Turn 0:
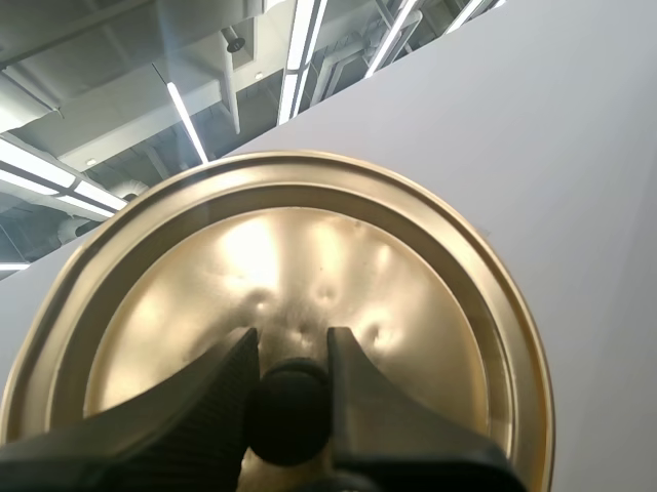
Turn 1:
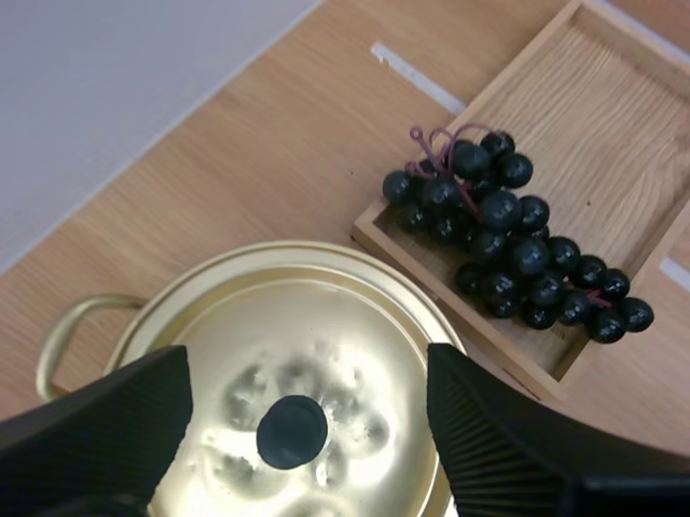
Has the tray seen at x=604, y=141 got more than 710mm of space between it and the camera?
No.

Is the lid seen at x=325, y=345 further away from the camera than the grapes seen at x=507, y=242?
No.

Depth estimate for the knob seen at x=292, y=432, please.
The knob seen at x=292, y=432 sits about 157mm away.

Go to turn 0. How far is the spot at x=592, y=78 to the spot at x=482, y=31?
Straight line: 88mm.

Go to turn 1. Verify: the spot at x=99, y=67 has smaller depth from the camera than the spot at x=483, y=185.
No.

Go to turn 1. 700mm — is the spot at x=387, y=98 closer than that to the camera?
Yes.

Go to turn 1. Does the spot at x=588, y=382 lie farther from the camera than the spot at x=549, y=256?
Yes.

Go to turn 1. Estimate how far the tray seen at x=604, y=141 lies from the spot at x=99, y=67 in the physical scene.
~382mm

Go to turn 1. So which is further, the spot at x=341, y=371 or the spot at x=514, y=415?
The spot at x=341, y=371 is farther.

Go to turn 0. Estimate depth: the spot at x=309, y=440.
It's roughly 104mm from the lens.

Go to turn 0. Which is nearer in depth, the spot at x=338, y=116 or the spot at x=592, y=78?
The nearer one is the spot at x=338, y=116.

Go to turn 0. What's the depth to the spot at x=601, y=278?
It's 275mm away.

